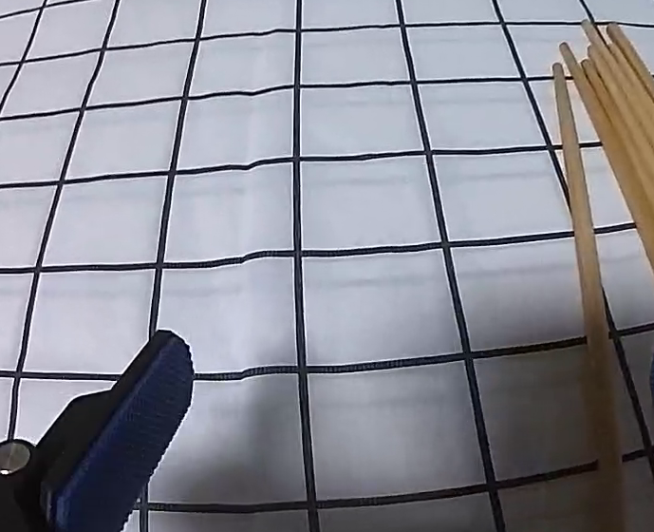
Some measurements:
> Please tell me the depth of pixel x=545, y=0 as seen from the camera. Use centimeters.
24.5
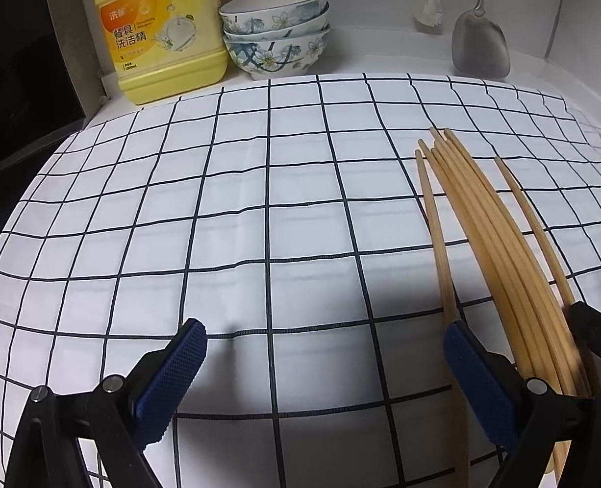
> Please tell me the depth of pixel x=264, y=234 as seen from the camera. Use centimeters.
16.7
